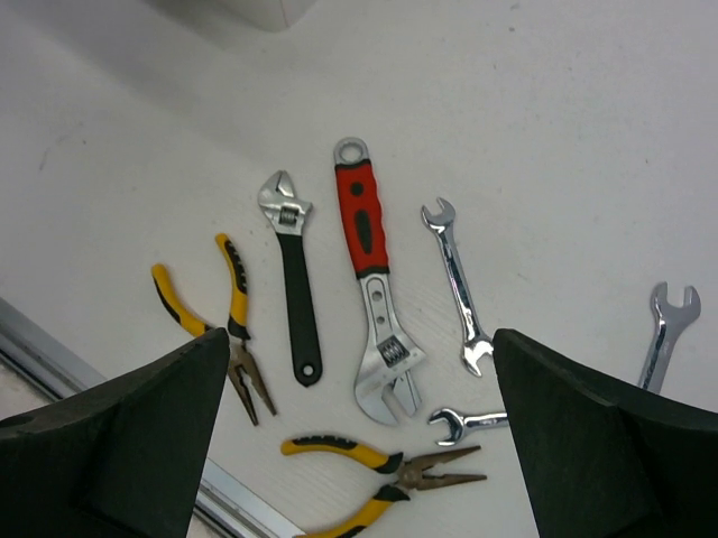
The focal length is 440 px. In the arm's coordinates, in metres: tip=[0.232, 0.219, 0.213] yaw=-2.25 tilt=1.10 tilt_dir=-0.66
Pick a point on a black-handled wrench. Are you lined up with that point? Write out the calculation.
Black-handled wrench: pixel (287, 212)
Where the gripper would land if it went straight down: (371, 368)
Gap right in the image ≈ -0.072 m
Gap up in the image ≈ 0.136 m
Image right, in the arm's axes = (cos(yaw), sin(yaw)) = (cos(-2.25), sin(-2.25)) = (-0.628, -0.778)
Image up, in the arm's axes = (-sin(yaw), cos(yaw)) = (0.778, -0.628)
Move = gap right · image right + gap up · image up = -0.072 · (-0.628, -0.778) + 0.136 · (0.778, -0.628) = (0.151, -0.029) m
Target = tip + move = (0.232, 0.219) + (0.151, -0.029) = (0.383, 0.190) m
Distance to move = √(0.151² + (-0.029)²) = 0.154 m
Lined up (within 0.02 m)? 0.154 ≥ 0.02, so no
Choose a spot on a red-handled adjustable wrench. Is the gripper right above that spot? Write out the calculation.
Red-handled adjustable wrench: pixel (393, 353)
Where the gripper would land if it went straight down: (371, 368)
Gap right in the image ≈ 0.018 m
Gap up in the image ≈ 0.012 m
Image right, in the arm's axes = (cos(yaw), sin(yaw)) = (cos(-2.25), sin(-2.25)) = (-0.628, -0.778)
Image up, in the arm's axes = (-sin(yaw), cos(yaw)) = (0.778, -0.628)
Move = gap right · image right + gap up · image up = 0.018 · (-0.628, -0.778) + 0.012 · (0.778, -0.628) = (-0.002, -0.022) m
Target = tip + move = (0.232, 0.219) + (-0.002, -0.022) = (0.230, 0.197) m
Distance to move = √((-0.002)² + (-0.022)²) = 0.022 m
Lined up (within 0.02 m)? 0.022 ≥ 0.02, so no
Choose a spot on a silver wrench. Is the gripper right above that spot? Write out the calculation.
Silver wrench: pixel (477, 342)
Where the gripper would land if it went straight down: (371, 368)
Gap right in the image ≈ 0.088 m
Gap up in the image ≈ 0.021 m
Image right, in the arm's axes = (cos(yaw), sin(yaw)) = (cos(-2.25), sin(-2.25)) = (-0.628, -0.778)
Image up, in the arm's axes = (-sin(yaw), cos(yaw)) = (0.778, -0.628)
Move = gap right · image right + gap up · image up = 0.088 · (-0.628, -0.778) + 0.021 · (0.778, -0.628) = (-0.039, -0.082) m
Target = tip + move = (0.232, 0.219) + (-0.039, -0.082) = (0.193, 0.137) m
Distance to move = √((-0.039)² + (-0.082)²) = 0.091 m
Lined up (within 0.02 m)? 0.091 ≥ 0.02, so no
